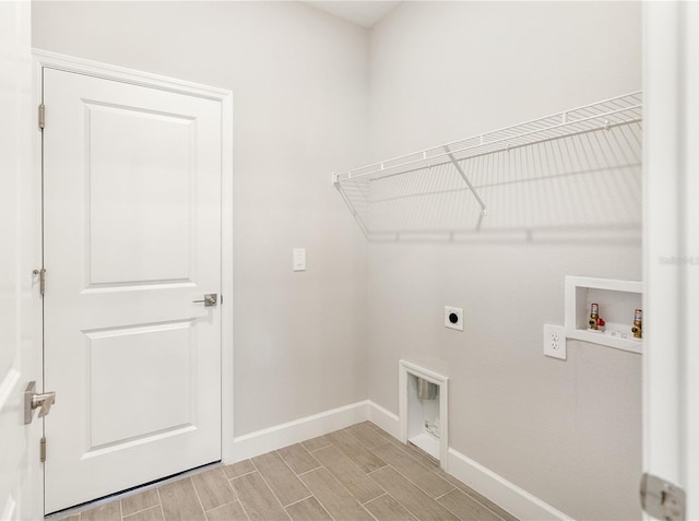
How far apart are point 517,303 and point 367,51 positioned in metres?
2.05

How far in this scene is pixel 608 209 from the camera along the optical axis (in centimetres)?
140

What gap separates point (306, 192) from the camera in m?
2.40

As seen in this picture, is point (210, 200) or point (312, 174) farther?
point (312, 174)

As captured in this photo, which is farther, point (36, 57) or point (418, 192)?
point (418, 192)

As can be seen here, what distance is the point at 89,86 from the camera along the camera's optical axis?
174 centimetres

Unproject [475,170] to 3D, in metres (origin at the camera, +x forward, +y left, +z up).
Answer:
(1.90, -0.65, 0.46)

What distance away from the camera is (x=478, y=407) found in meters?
1.91

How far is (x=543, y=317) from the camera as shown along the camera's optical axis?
1.62m

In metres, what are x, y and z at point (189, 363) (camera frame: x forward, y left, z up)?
(2.04, 0.88, -0.57)

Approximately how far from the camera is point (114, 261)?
1.82 m

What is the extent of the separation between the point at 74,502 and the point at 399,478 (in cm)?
161

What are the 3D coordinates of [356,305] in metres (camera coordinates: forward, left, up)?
(2.66, -0.05, -0.32)

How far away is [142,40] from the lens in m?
1.86

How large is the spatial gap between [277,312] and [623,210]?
5.95 feet

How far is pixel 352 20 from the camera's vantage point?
2.55 m

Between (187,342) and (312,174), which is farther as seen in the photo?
(312,174)

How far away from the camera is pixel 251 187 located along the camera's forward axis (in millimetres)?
2188

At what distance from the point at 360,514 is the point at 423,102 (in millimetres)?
2243

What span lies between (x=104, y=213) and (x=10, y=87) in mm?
1224

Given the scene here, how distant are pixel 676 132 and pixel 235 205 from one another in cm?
198
